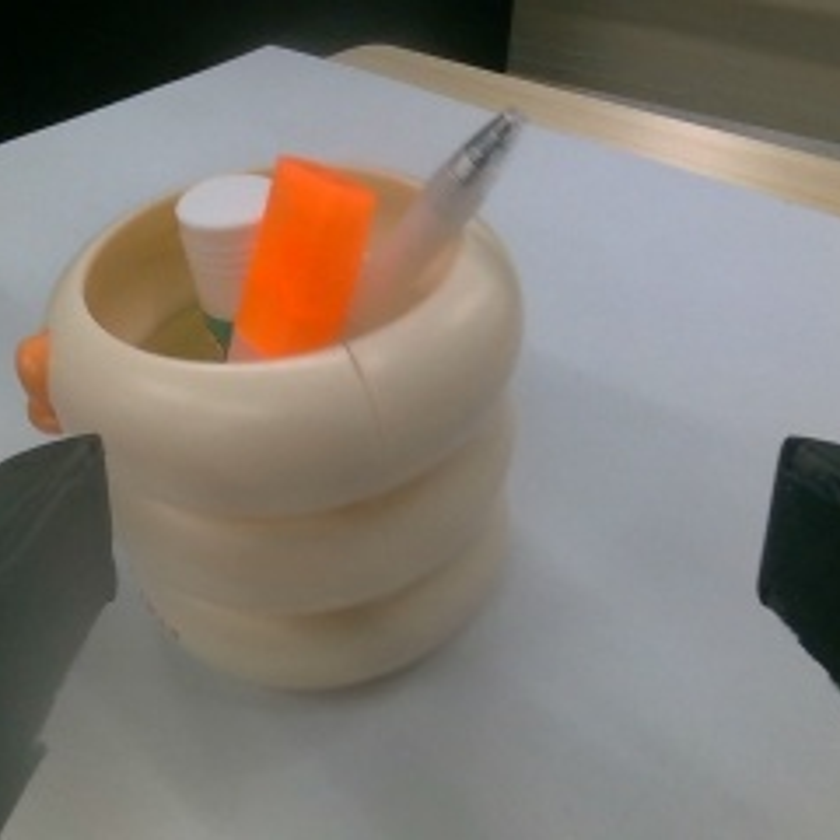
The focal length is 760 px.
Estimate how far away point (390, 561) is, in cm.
15.7
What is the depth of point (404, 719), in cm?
18.2
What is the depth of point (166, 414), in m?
0.130
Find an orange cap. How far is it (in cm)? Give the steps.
Pixel: (320, 208)
Opposite edges: (256, 250), (354, 277)
Apparent span = √((354 - 256)² + (277 - 250)²) = 102 px
Actual span ≈ 2.2 cm
Depth = focal length · actual span / apparent span = 760 · 2.2 / 102 = 16.4 cm
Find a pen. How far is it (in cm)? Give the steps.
Pixel: (456, 187)
Opposite edges: (409, 203), (456, 234)
Apparent span = √((456 - 409)² + (234 - 203)²) = 56 px
Actual span ≈ 1.1 cm
Depth = focal length · actual span / apparent span = 760 · 1.1 / 56 = 14.9 cm
